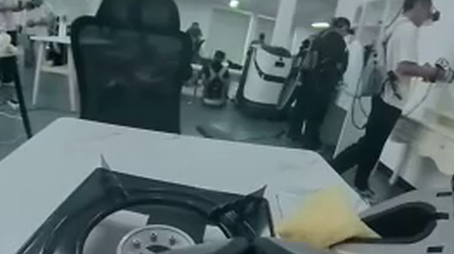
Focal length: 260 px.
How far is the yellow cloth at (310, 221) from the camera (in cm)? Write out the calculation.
Real size ~ 7.1 cm
Opposite edges: (278, 228), (355, 212)
Apparent size = sqrt((355 - 278)**2 + (228 - 212)**2) = 79 px
Distance = focal length * real size / apparent size = 260 * 7.1 / 79 = 23.4 cm
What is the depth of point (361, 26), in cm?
312.4
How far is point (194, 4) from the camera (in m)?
5.032
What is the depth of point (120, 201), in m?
0.240
